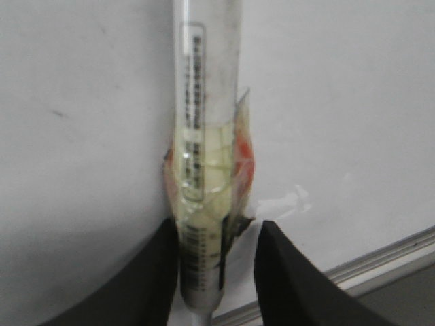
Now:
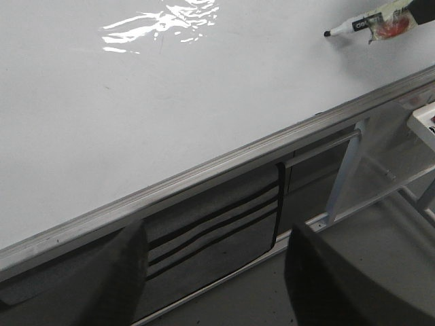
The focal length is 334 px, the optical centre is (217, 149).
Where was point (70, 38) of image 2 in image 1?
out of view
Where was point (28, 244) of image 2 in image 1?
out of view
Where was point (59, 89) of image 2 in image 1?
out of view
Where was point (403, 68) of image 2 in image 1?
out of view
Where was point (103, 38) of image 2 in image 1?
out of view
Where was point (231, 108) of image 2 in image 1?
[394, 158]
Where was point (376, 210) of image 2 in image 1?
out of view
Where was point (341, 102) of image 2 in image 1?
out of view
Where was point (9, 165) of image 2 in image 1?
out of view
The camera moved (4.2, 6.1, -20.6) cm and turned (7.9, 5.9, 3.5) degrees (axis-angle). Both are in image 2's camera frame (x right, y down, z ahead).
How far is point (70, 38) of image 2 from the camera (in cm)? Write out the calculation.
Match in image 1: out of view, so can't triangulate
Estimated depth: about 27.9 cm
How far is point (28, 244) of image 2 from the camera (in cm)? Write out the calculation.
Match in image 1: out of view, so can't triangulate
Estimated depth: about 30.5 cm
